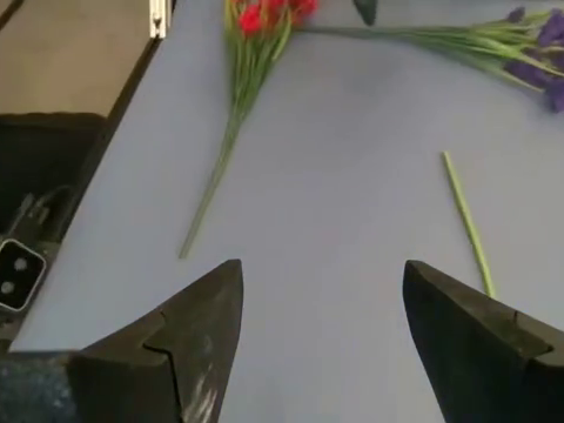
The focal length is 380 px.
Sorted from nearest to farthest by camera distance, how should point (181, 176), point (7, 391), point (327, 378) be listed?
point (7, 391), point (327, 378), point (181, 176)

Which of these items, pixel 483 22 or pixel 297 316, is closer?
pixel 297 316

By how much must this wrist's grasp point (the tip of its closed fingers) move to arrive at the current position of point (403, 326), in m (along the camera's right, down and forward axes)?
(0.073, 0.063, 0.156)

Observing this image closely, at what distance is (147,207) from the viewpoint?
1.109 feet

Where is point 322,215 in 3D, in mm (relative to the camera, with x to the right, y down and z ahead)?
(34, 3, 316)

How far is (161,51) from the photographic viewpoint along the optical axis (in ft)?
1.454

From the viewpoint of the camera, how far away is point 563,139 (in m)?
0.328

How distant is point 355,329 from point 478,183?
16.4 cm

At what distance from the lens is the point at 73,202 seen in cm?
34.0

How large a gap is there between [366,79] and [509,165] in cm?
16.1

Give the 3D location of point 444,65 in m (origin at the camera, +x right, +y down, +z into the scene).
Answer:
(0.169, -0.152, 0.386)

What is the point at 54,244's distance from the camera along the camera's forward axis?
1.047ft

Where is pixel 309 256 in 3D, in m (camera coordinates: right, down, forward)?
(0.022, 0.036, 0.299)

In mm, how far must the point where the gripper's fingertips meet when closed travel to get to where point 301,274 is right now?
186

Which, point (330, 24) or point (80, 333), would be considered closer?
point (80, 333)

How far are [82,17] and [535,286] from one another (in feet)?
6.602

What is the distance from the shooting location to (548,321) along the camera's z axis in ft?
0.838

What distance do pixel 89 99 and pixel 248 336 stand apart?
1.430 m

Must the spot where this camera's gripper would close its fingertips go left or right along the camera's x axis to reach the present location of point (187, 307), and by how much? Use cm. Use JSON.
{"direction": "left", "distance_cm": 3.2}

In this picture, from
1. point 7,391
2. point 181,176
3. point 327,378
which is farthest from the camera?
point 181,176

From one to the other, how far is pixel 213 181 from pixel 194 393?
0.926 feet

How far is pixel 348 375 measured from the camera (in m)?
0.252

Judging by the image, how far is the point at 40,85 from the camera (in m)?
1.482

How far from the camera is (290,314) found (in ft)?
0.909

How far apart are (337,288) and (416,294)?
0.639 feet

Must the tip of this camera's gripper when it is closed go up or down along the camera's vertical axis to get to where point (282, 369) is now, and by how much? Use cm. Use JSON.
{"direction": "down", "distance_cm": 9.0}
